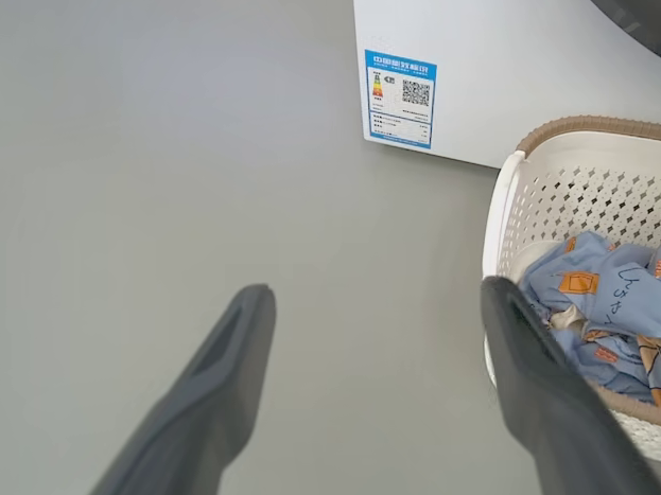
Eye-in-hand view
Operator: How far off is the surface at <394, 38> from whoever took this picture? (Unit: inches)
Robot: around 15.8 inches
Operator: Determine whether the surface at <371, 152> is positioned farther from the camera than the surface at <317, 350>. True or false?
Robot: true
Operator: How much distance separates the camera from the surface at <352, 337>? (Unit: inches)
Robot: around 17.3 inches
